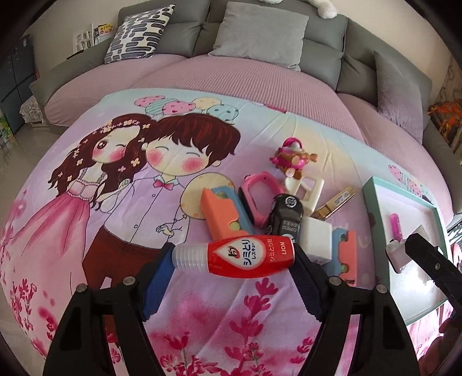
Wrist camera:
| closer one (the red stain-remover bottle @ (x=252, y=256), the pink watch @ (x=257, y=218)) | the red stain-remover bottle |
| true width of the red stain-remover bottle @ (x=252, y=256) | 24mm |
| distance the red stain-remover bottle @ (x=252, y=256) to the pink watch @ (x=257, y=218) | 86mm |
